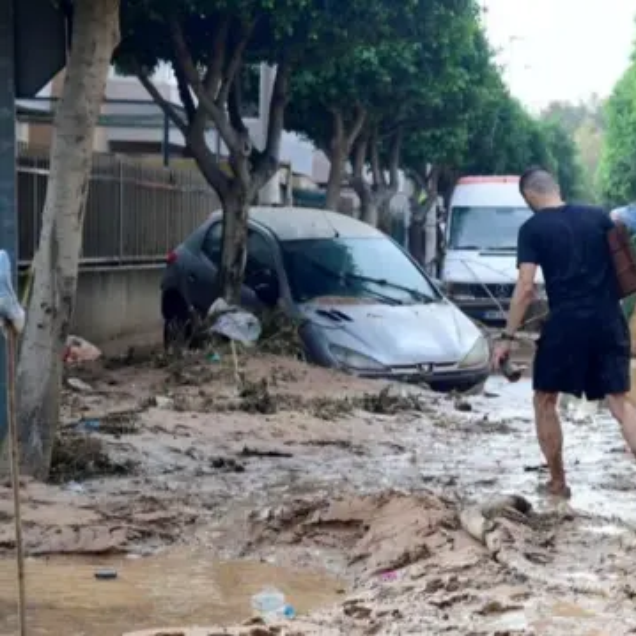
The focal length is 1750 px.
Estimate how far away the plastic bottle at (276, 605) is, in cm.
700.0
